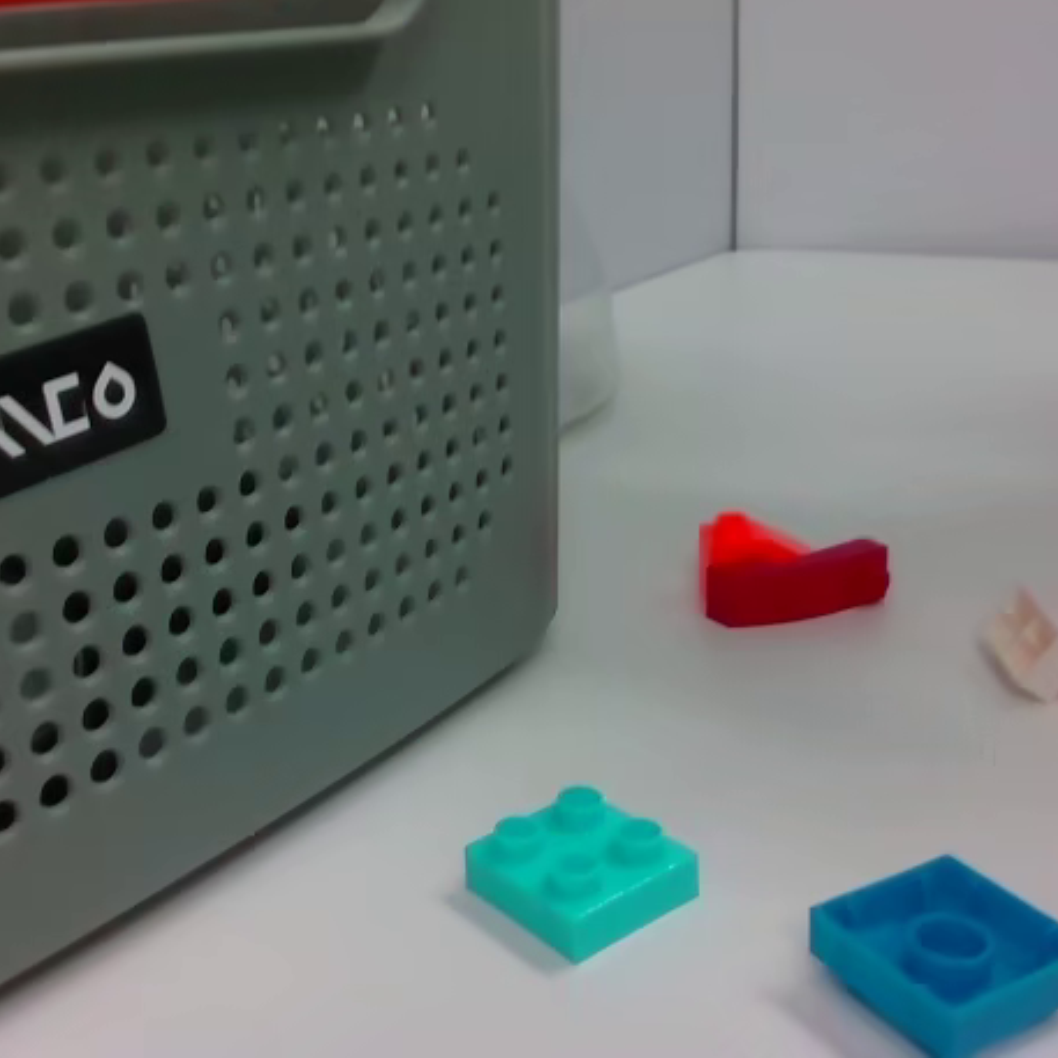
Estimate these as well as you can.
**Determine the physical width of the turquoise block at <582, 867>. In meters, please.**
0.034 m.

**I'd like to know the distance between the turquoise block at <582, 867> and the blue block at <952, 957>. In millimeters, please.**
63 mm.

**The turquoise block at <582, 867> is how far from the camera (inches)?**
10.2 in.

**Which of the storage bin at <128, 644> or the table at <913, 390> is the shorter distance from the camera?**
The storage bin.

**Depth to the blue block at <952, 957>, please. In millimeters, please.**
229 mm.

